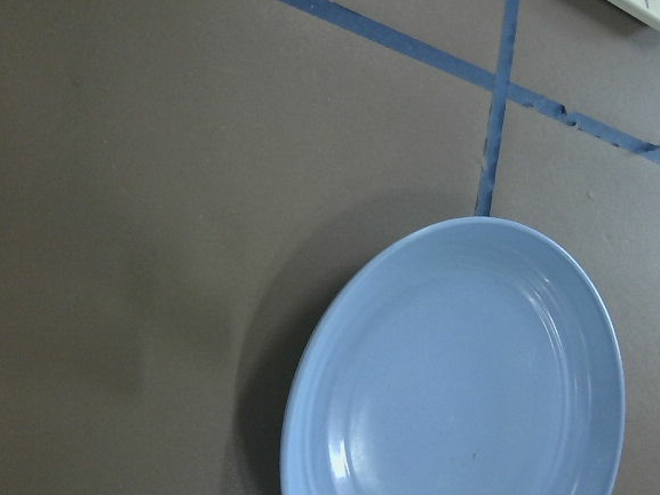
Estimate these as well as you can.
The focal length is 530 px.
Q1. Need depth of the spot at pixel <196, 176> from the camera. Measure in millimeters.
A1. 214

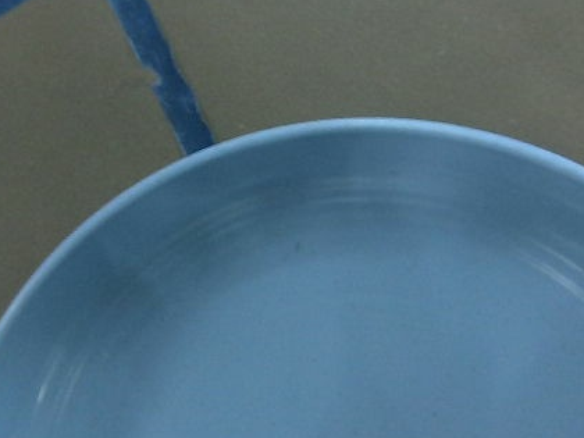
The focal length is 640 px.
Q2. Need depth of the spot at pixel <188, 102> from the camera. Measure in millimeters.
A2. 174

